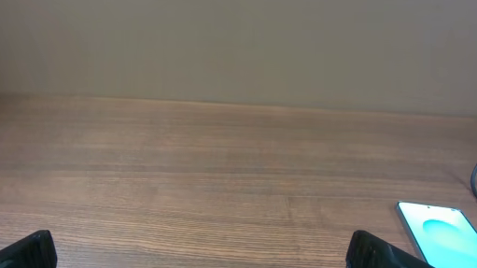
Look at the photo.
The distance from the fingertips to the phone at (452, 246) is 13 inches.
